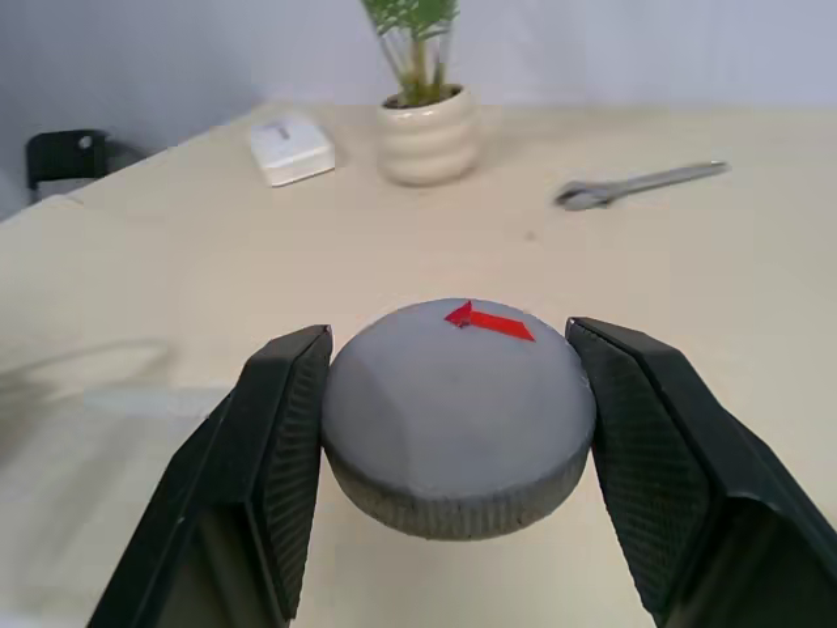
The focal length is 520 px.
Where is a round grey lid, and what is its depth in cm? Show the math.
Position in the image: (457, 416)
Endpoints: (322, 419), (594, 419)
Apparent span = 594 - 322 = 272 px
True span: about 4.4 cm
Depth = focal length * true span / apparent span = 520 * 4.4 / 272 = 8.4 cm
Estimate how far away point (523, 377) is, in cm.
8.6
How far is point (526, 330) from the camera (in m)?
0.096
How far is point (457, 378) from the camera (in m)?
0.087
